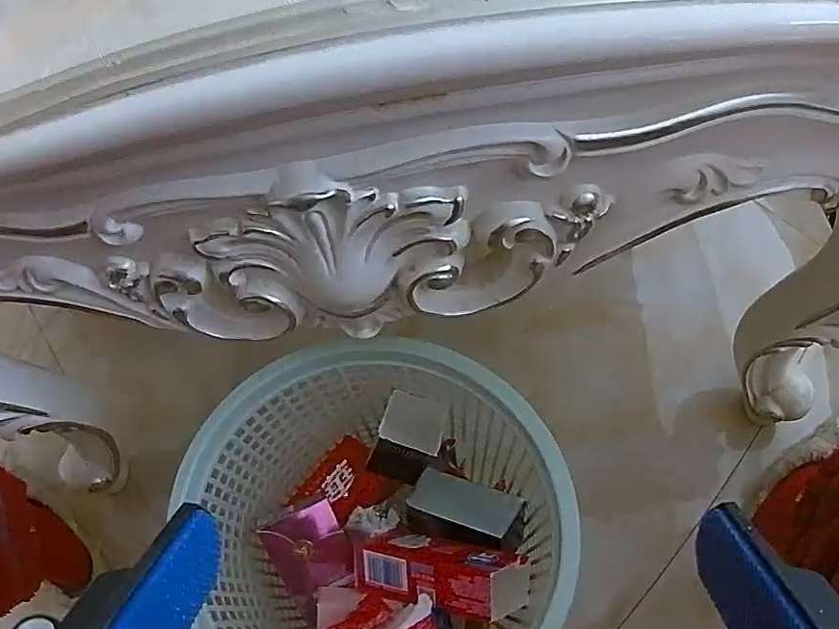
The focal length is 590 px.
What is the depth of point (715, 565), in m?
0.096
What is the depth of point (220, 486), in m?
0.364
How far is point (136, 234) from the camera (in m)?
0.238
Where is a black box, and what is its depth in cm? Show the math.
Pixel: (454, 510)
Edges: (411, 495), (521, 532)
Span in the image = √((521 - 411)² + (532 - 495)²) = 116 px
True span ≈ 7.9 cm
Distance from the camera = focal length × true span / span in the image = 590 × 7.9 / 116 = 40.2 cm
